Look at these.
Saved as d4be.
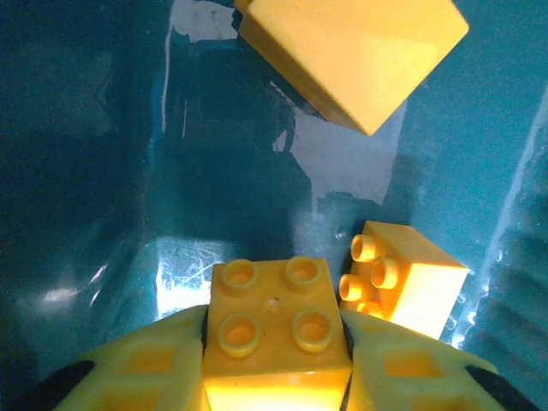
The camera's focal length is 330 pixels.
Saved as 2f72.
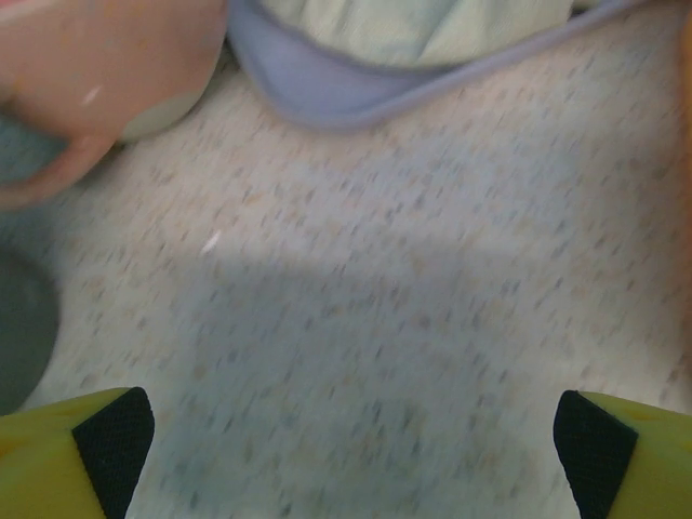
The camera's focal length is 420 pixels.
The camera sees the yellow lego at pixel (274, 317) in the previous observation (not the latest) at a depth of 7.8 centimetres.
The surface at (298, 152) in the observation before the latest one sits 10.9 centimetres from the camera.
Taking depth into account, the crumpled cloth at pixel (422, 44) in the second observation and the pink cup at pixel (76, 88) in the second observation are 12.6 centimetres apart.
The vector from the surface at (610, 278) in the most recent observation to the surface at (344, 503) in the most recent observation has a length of 11.7 centimetres.
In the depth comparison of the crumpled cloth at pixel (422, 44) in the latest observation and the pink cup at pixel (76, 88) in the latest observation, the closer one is the pink cup.
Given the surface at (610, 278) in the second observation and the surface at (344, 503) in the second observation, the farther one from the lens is the surface at (610, 278) in the second observation.
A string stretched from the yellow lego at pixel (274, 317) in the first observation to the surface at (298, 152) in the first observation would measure 5.4 centimetres.
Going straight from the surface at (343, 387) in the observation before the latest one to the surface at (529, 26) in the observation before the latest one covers 12.3 centimetres.
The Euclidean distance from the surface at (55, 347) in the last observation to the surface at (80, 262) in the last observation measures 3.3 centimetres.
